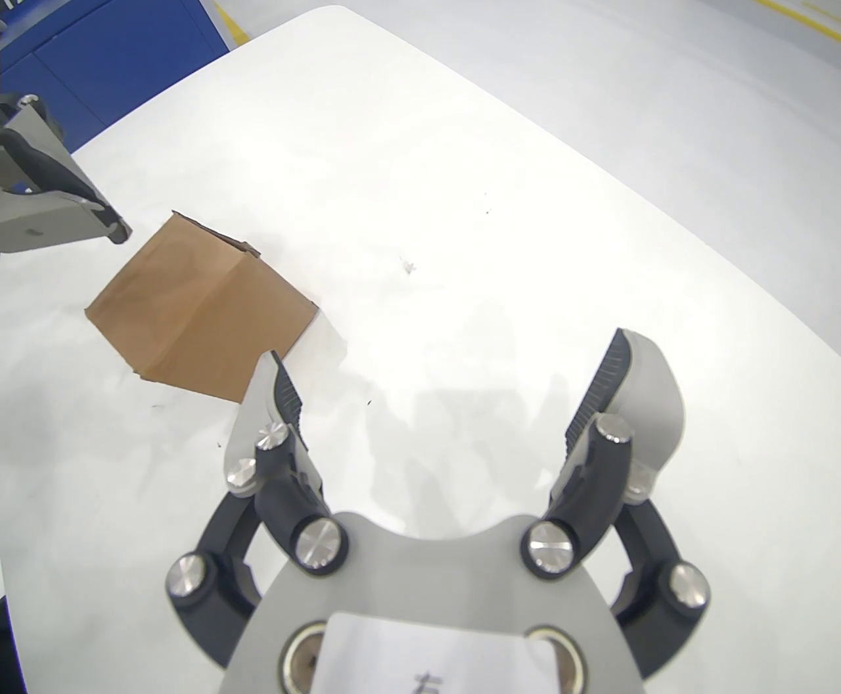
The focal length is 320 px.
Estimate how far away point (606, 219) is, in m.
0.239
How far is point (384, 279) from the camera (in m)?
0.244
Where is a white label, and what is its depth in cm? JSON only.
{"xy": [366, 654], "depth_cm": 4.3}
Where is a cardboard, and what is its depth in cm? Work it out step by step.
Location: (191, 311)
Endpoints: (143, 377), (257, 252)
Apparent size = sqrt((257 - 143)^2 + (377 - 252)^2) = 169 px
Actual size ≈ 8.1 cm
Depth = focal length * actual size / apparent size = 320 * 8.1 / 169 = 15.3 cm
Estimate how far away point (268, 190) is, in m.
0.304
